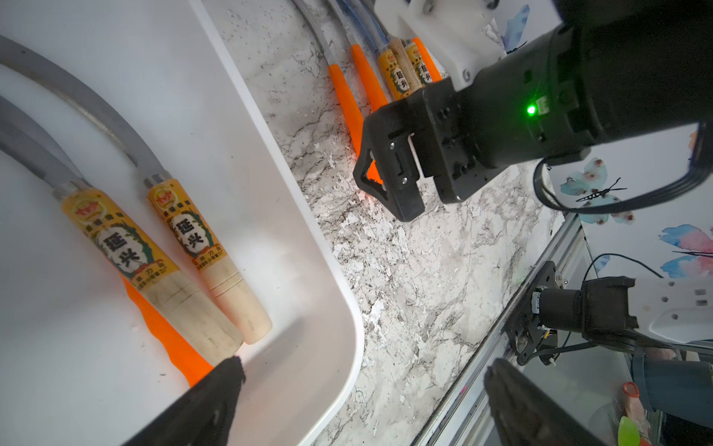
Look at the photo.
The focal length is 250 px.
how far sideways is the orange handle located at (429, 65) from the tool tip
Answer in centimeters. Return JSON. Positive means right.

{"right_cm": 10.1}

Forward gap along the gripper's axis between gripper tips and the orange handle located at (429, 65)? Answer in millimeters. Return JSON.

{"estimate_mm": 349}

